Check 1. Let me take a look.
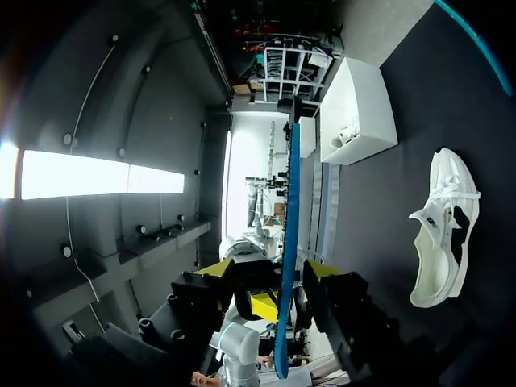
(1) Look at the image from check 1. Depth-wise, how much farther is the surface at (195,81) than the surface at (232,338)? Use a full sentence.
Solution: The surface at (195,81) sits deeper in the scene than the surface at (232,338), by 2.837 m.
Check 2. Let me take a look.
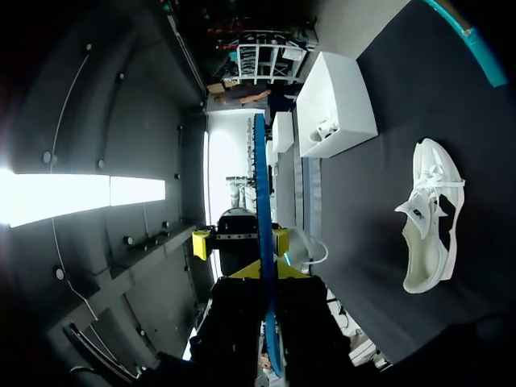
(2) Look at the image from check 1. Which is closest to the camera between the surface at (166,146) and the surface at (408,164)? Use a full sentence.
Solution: When the surface at (166,146) and the surface at (408,164) are compared by distance to the camera, the closer is the surface at (408,164).
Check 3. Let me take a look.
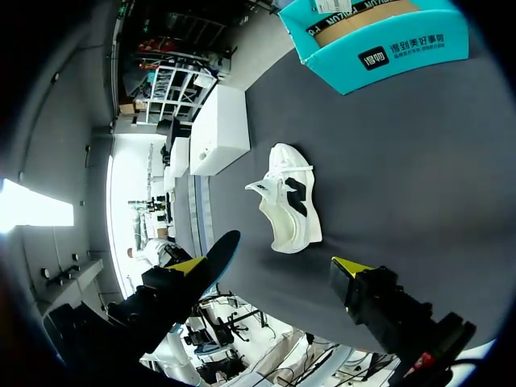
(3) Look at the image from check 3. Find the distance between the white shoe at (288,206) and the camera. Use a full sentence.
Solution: From where the picture was taken, the white shoe at (288,206) is about 0.368 m away.
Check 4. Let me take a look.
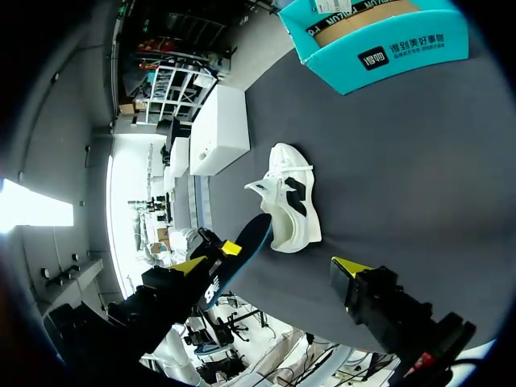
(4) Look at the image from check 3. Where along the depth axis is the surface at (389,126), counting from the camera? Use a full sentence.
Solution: The camera is separated from the surface at (389,126) by 0.259 m.
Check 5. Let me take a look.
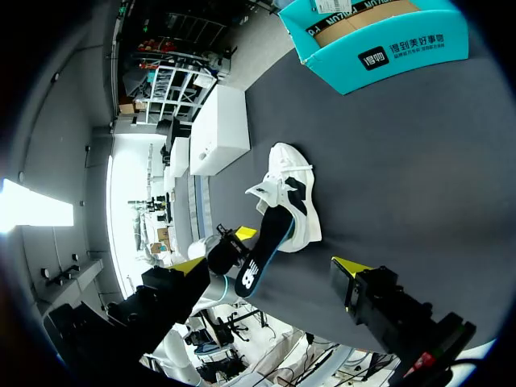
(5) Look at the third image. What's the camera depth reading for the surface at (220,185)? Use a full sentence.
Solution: The camera sees the surface at (220,185) at a depth of 0.856 m.
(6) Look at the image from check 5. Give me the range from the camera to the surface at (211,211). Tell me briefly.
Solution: The surface at (211,211) sits 0.970 m from the camera.
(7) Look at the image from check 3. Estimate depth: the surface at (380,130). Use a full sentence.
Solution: As far as I can tell, the surface at (380,130) is 0.275 m from the camera.
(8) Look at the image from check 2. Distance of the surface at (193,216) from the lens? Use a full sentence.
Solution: The surface at (193,216) appears at a camera distance of 4.701 m.
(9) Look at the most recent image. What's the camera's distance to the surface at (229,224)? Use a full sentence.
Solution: Seen from the camera, the surface at (229,224) lies at a depth of 0.797 m.
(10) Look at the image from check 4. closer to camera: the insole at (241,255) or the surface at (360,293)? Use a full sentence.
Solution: From the camera's viewpoint, the closer of the insole at (241,255) and the surface at (360,293) is the surface at (360,293).
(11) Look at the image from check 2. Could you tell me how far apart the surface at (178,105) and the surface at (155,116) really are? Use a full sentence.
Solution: The segment joining the surface at (178,105) and the surface at (155,116) has a length of 1.359 m.
